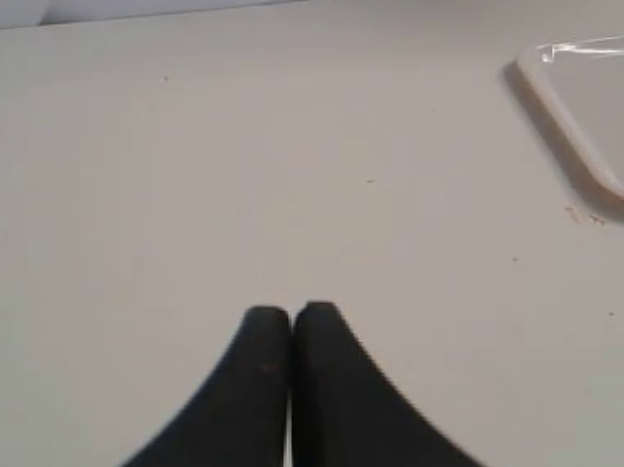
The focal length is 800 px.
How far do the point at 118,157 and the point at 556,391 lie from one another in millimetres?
285

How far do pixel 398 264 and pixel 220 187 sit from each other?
0.383 ft

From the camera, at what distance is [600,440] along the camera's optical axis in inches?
12.30

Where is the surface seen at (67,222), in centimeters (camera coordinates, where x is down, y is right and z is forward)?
(-0.6, -13.3, 43.5)

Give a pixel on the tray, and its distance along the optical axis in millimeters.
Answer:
(615, 134), 472 millimeters

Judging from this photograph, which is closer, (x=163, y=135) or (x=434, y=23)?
(x=163, y=135)

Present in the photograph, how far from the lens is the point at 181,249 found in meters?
0.411

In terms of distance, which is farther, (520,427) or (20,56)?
(20,56)

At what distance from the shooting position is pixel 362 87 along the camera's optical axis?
0.532 meters

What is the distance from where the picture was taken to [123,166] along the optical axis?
0.474 metres

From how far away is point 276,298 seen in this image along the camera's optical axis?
1.245 feet

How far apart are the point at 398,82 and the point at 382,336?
23.3cm

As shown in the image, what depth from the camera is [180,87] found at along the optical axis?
1.793 ft

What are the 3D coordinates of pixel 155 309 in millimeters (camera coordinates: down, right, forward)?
(36, -74, 378)

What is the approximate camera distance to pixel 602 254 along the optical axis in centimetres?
39.1

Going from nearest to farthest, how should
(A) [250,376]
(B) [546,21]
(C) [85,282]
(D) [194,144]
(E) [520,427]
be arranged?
1. (A) [250,376]
2. (E) [520,427]
3. (C) [85,282]
4. (D) [194,144]
5. (B) [546,21]

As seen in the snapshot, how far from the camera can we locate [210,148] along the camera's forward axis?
48.4 centimetres

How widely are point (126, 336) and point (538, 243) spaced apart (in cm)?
20.3
